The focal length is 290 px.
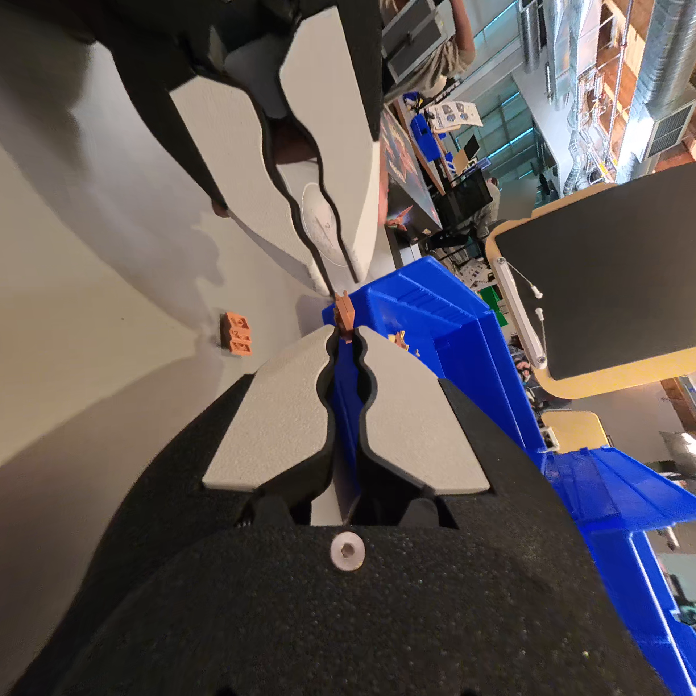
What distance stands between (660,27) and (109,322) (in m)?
4.412

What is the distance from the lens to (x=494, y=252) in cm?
55.4

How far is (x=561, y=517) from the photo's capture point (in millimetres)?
60

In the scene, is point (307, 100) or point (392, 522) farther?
point (392, 522)

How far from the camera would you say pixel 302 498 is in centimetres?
7.4

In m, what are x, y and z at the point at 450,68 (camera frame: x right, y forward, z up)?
(0.599, 1.715, 1.642)

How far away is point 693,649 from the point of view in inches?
12.42

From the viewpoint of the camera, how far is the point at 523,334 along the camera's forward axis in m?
0.514

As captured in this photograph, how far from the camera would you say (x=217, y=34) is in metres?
0.103

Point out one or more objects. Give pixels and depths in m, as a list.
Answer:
- table (94,339): 0.148 m

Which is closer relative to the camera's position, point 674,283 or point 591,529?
point 591,529

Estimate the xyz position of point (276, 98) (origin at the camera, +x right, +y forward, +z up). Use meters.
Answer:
(-0.031, 0.128, 0.110)

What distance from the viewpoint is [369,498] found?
0.238 m

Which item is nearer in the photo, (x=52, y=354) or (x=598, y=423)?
(x=52, y=354)

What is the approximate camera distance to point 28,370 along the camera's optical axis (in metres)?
0.126

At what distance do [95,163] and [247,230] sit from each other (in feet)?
0.454

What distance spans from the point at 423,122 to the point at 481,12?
5.018 metres
